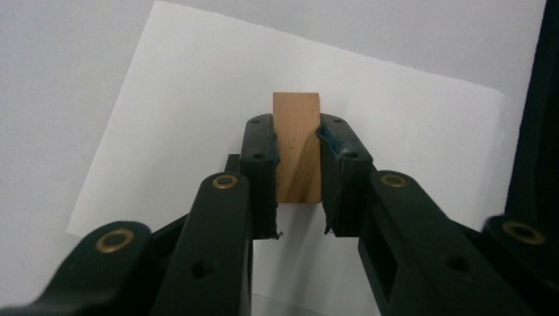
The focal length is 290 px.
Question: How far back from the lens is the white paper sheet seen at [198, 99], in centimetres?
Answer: 11.5

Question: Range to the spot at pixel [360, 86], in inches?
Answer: 4.6

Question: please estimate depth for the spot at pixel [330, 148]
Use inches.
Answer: 3.5

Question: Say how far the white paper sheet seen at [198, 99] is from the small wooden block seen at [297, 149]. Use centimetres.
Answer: 4.7

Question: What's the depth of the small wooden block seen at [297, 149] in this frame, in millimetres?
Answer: 99

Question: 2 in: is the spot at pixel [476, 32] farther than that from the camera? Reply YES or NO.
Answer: YES

